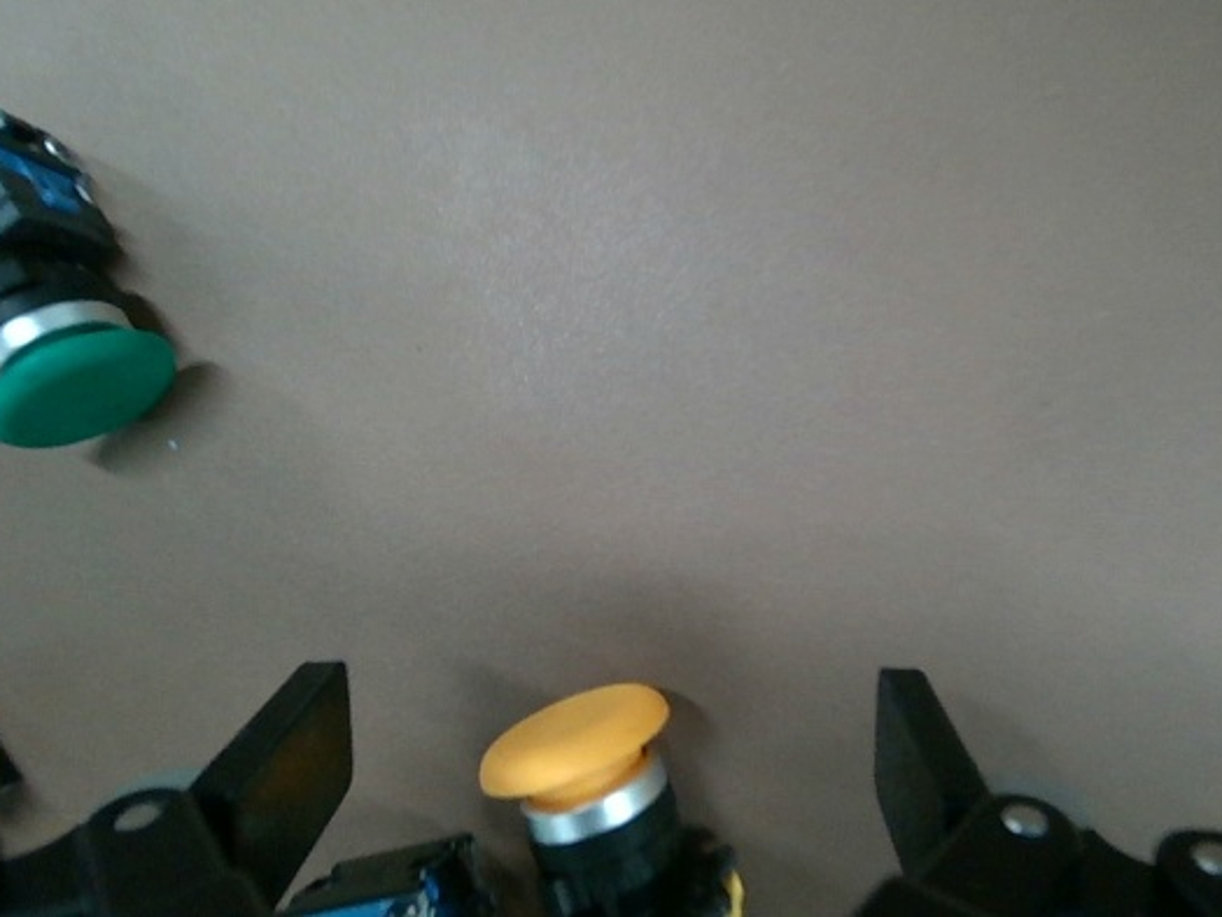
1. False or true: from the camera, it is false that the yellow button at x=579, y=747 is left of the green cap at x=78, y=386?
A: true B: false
A
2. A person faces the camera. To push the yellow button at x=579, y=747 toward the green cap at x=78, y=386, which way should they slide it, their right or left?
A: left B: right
B
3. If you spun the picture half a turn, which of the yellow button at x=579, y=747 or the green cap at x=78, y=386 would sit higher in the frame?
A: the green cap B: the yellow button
B
